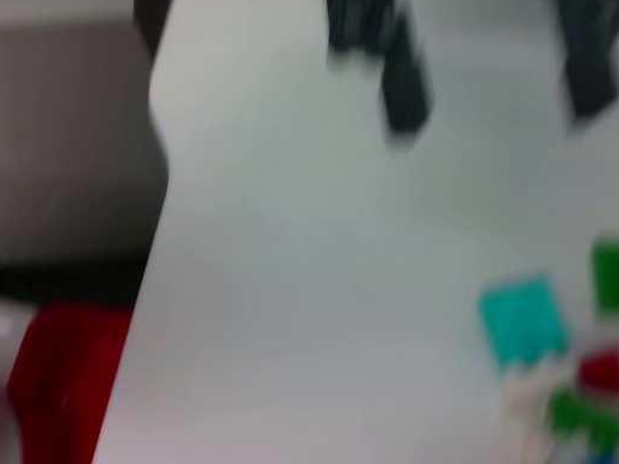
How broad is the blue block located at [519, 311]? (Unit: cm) 3.6 cm
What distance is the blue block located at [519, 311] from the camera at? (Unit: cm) 34.6 cm
